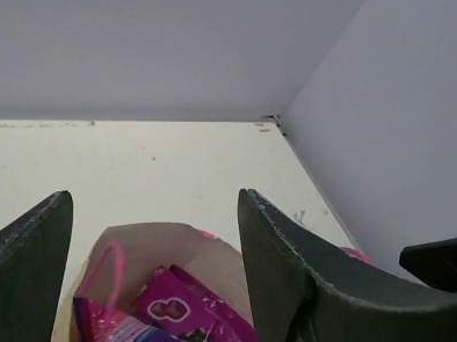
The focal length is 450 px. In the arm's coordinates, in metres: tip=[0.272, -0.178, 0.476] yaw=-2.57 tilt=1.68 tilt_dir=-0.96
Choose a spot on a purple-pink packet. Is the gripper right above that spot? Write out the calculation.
Purple-pink packet: pixel (195, 314)
Where the gripper would land: below the image
Error right in the image ≈ 0.119 m
Error up in the image ≈ 0.091 m
Image right, in the arm's axes = (cos(yaw), sin(yaw)) = (cos(-2.57), sin(-2.57)) = (-0.841, -0.541)
Image up, in the arm's axes = (-sin(yaw), cos(yaw)) = (0.541, -0.841)
Move = error right × image right + error up × image up = 0.119 × (-0.841, -0.541) + 0.091 × (0.541, -0.841) = (-0.051, -0.141) m
New position = tip + move = (0.272, -0.178) + (-0.051, -0.141) = (0.221, -0.319) m
Distance to move = √((-0.051)² + (-0.141)²) = 0.150 m
Lined up (within 0.02 m)? 0.150 ≥ 0.02, so no
